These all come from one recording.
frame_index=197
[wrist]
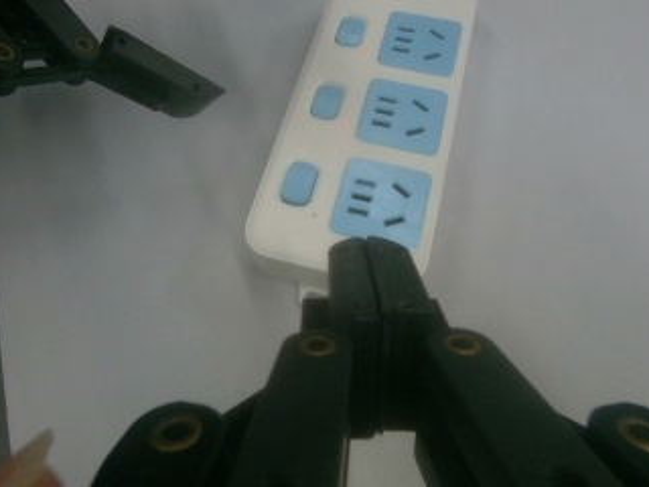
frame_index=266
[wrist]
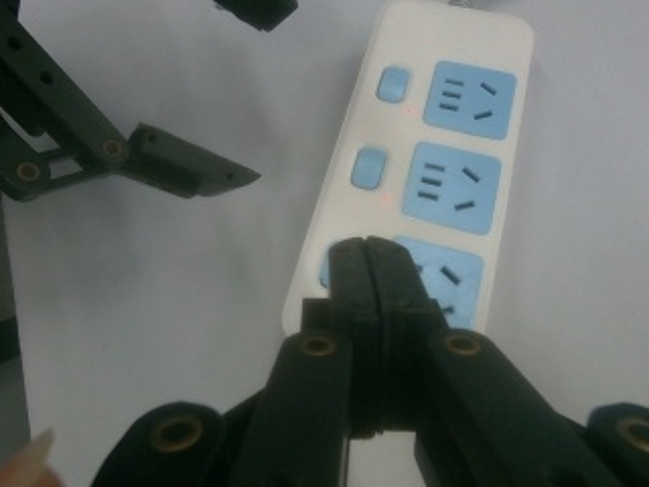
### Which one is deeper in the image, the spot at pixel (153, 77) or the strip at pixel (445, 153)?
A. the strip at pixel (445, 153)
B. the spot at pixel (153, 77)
B

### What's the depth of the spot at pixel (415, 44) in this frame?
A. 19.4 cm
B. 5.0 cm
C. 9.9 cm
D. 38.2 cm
A

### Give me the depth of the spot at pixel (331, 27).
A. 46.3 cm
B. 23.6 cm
B

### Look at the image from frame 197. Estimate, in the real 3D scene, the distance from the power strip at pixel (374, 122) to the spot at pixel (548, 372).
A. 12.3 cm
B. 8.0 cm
A

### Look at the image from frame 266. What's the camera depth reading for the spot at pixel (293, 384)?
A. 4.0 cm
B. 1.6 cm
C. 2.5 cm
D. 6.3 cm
D

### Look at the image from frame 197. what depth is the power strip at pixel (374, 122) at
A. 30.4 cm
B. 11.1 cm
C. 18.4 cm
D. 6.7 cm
C

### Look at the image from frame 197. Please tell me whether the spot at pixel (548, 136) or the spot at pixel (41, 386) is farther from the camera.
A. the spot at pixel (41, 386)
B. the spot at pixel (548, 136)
B

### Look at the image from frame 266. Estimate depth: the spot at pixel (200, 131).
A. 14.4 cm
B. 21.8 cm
B

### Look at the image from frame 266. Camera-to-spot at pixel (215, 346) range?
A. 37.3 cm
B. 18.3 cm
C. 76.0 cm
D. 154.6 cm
B

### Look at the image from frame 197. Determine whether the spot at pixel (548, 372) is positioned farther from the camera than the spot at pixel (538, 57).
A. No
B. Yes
A

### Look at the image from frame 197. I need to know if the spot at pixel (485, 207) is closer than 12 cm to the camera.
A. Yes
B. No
B

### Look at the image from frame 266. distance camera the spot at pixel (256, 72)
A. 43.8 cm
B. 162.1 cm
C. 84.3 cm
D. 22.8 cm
D

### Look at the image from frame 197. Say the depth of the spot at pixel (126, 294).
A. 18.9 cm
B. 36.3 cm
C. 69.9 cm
A

